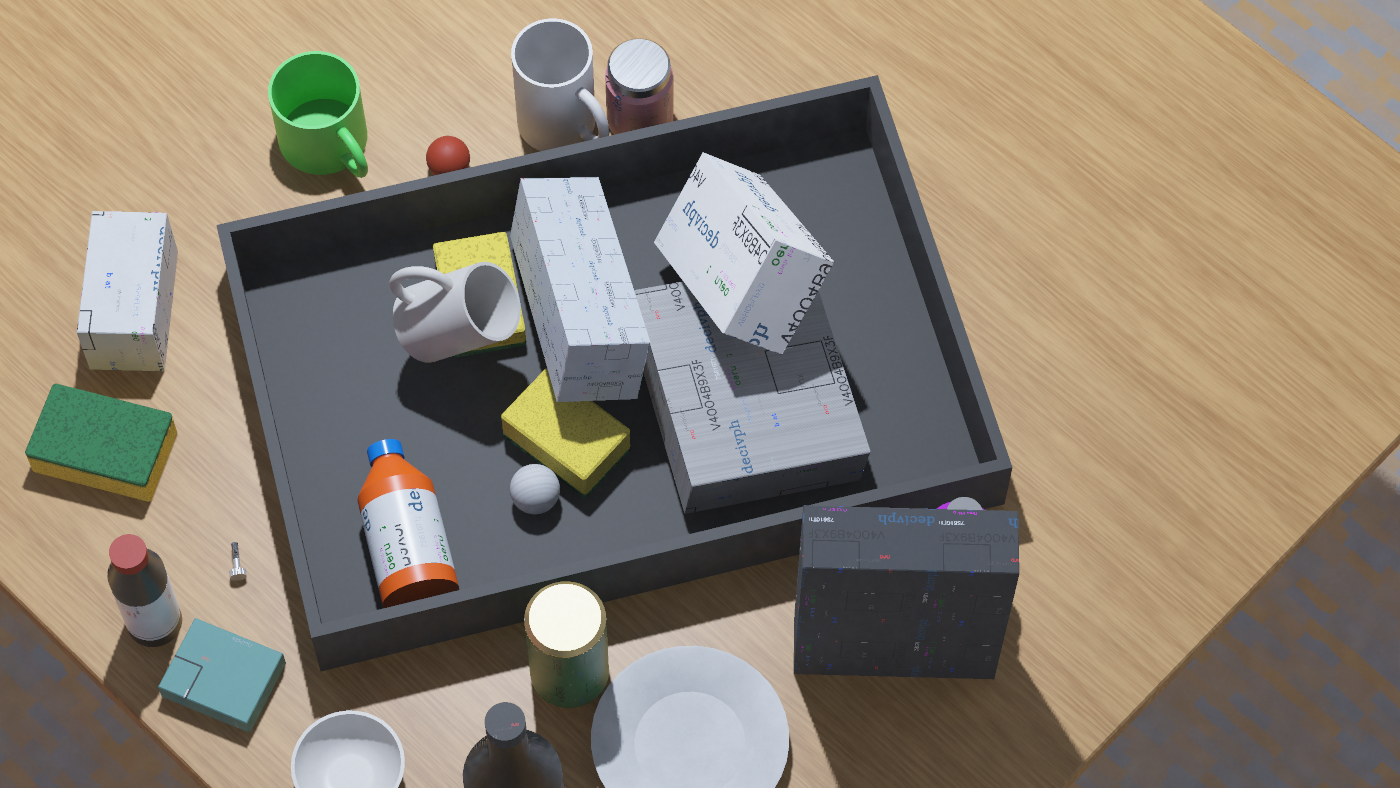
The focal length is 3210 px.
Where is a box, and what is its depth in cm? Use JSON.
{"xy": [127, 291], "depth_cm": 276.7}
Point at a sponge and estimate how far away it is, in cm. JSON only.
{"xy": [101, 442], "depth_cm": 274.1}
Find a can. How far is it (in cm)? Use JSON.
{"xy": [567, 644], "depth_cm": 256.9}
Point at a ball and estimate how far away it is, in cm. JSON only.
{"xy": [447, 155], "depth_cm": 286.8}
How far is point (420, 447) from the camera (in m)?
2.78
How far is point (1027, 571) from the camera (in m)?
2.73
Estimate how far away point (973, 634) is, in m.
2.60
